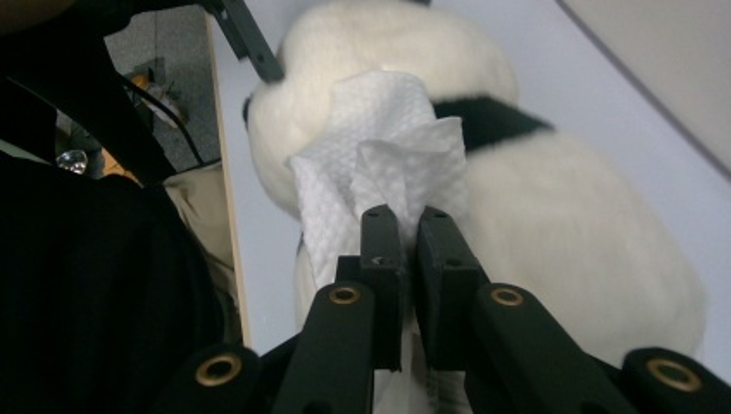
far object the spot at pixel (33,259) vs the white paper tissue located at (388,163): the spot at pixel (33,259)
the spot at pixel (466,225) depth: 0.12 m
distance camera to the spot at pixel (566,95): 0.26 m
